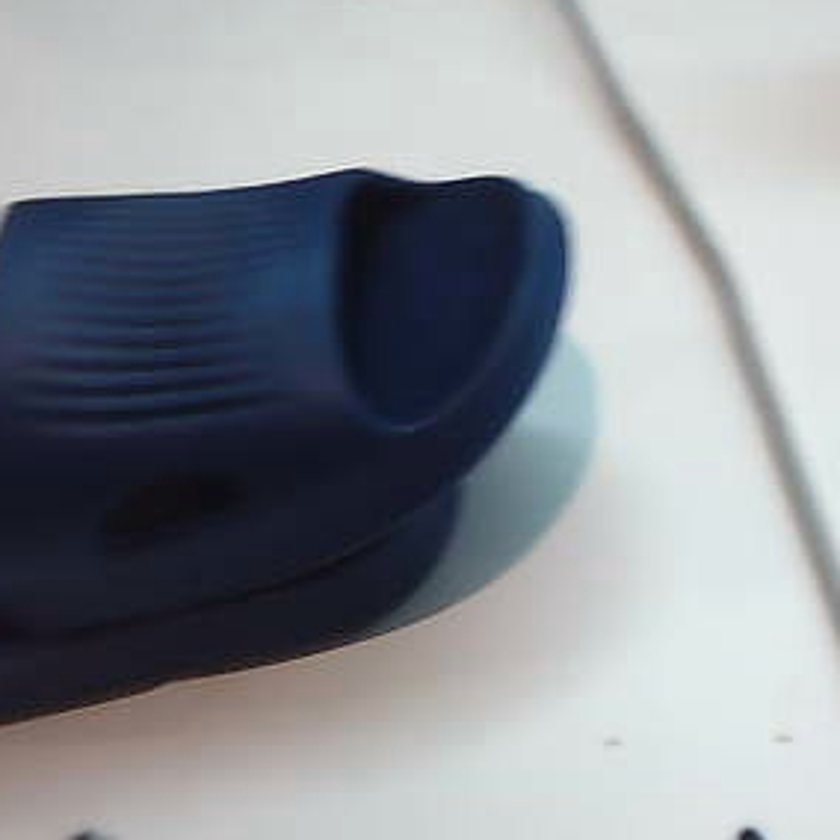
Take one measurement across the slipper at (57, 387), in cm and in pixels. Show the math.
Real size ~ 13.5 cm
Edges: (16, 204), (126, 689)
Size in the image = sqrt((126 - 16)**2 + (689 - 204)**2) = 497 px
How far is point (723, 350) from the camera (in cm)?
42.9
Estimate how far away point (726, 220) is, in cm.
47.5
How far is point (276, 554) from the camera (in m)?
0.337
